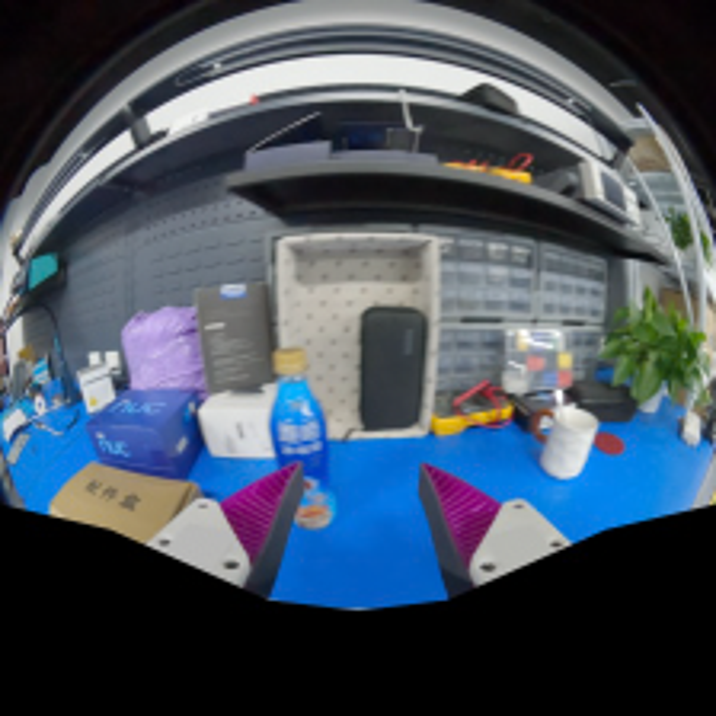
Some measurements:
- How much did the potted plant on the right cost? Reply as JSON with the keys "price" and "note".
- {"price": null, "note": "The photo doesn't show what the plant cost."}
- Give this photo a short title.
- Gripper at a Blue Workbench
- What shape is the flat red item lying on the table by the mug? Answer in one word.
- Round
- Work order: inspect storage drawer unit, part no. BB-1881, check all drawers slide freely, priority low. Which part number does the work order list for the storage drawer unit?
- BB-1881
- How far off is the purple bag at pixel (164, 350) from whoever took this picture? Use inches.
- The z-distance from the camera to the purple bag at pixel (164, 350) is 17.7 inches.
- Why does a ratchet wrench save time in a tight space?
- It can turn a fastener with short back-and-forth strokes, without being lifted off and repositioned each time.
